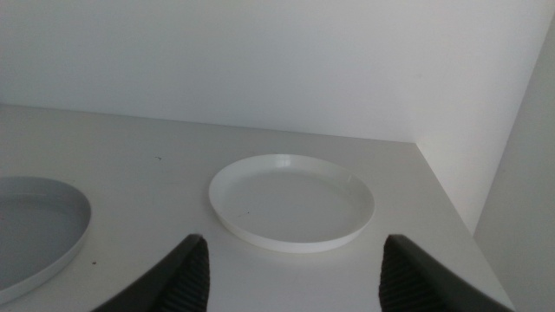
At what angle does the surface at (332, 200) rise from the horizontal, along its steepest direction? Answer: 1°
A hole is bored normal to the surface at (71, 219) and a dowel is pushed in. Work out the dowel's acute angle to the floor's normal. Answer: 4°
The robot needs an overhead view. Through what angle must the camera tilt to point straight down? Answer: 65°
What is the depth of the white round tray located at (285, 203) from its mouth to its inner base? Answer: 1.6 cm
